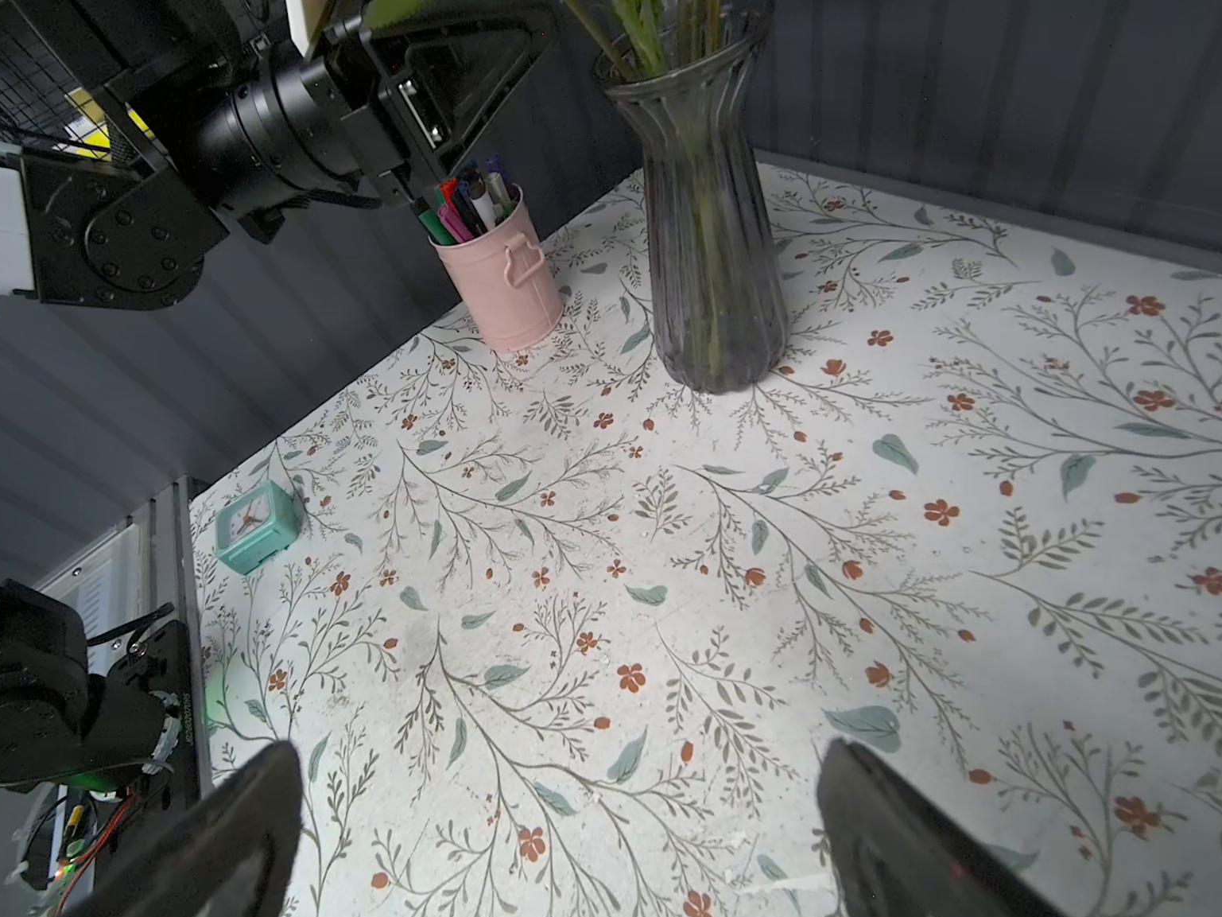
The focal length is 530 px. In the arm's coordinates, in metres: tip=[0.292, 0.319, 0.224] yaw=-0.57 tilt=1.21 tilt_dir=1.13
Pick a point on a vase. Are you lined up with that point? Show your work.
Vase: at (717, 300)
Going straight down, the gripper lands at: (713, 898)
Error right in the picture ≈ 0.061 m
Error up in the picture ≈ 0.294 m
Picture right, in the arm's axes = (cos(yaw), sin(yaw)) = (cos(-0.57), sin(-0.57)) = (0.842, -0.540)
Picture up, in the arm's axes = (-sin(yaw), cos(yaw)) = (0.540, 0.842)
Move = error right × picture right + error up × picture up = 0.061 × (0.842, -0.540) + 0.294 × (0.540, 0.842) = (0.210, 0.215) m
New position = tip + move = (0.292, 0.319) + (0.210, 0.215) = (0.502, 0.534) m
Length of the move = √(0.210² + 0.215²) = 0.301 m
Lined up (within 0.02 m)? 0.301 ≥ 0.02, so no
